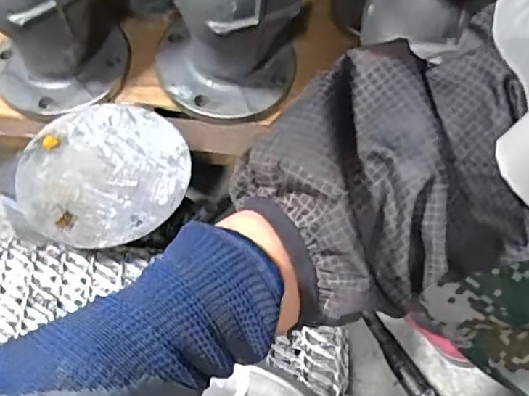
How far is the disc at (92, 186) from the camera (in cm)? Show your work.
Endpoints: (13, 176), (190, 176)
True size: about 17.5 cm
Apparent size = 190 - 13 = 177 px
Focal length: about 580 px
Depth = focal length * true size / apparent size = 580 * 17.5 / 177 = 57.3 cm
